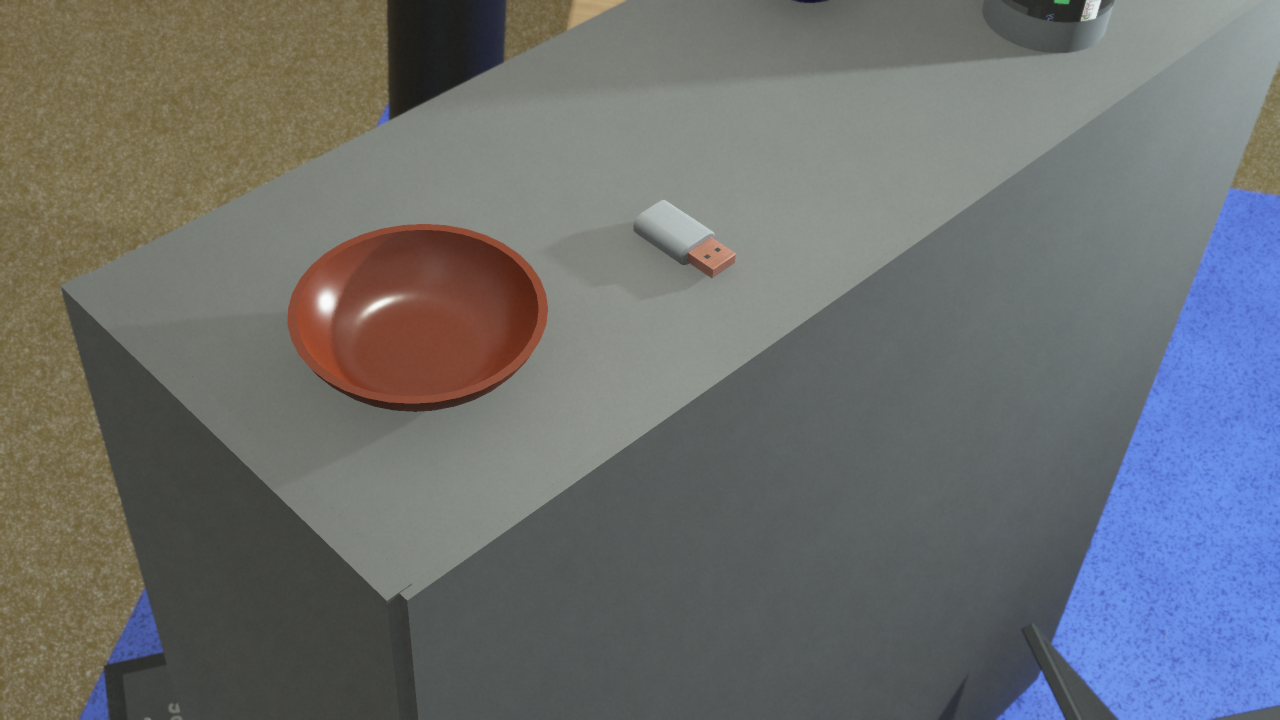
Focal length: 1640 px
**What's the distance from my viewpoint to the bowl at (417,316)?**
The picture puts the bowl at (417,316) at a depth of 544 millimeters.

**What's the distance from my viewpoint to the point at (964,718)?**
The picture puts the point at (964,718) at a depth of 1050 millimeters.

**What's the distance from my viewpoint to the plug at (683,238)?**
The picture puts the plug at (683,238) at a depth of 570 millimeters.

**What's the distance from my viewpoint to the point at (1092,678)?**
The picture puts the point at (1092,678) at a depth of 1147 millimeters.

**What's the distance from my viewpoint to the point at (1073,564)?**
The picture puts the point at (1073,564) at a depth of 1033 millimeters.

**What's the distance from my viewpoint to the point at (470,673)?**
The picture puts the point at (470,673) at a depth of 522 millimeters.

